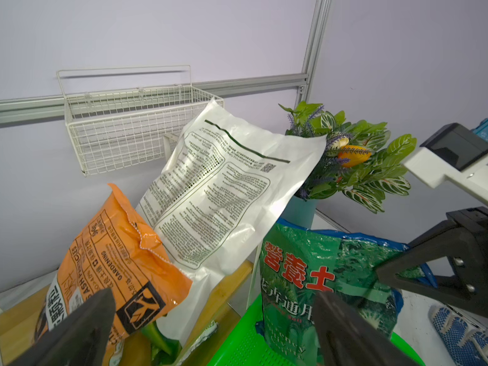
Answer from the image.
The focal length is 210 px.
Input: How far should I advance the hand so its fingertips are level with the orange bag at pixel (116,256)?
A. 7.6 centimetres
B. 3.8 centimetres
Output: A
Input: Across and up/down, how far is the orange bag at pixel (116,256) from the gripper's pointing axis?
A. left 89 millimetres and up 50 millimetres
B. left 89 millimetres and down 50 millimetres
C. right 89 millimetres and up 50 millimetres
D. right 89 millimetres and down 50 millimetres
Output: B
